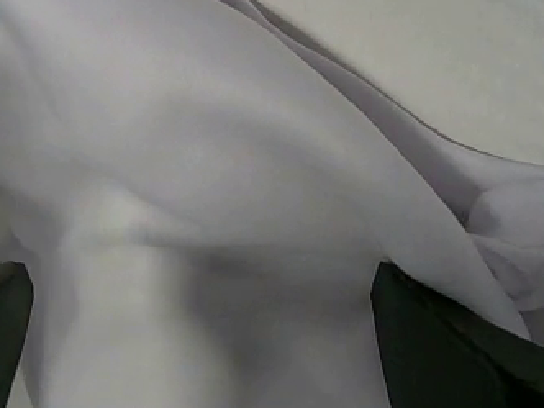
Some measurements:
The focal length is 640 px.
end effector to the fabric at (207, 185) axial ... 2 cm
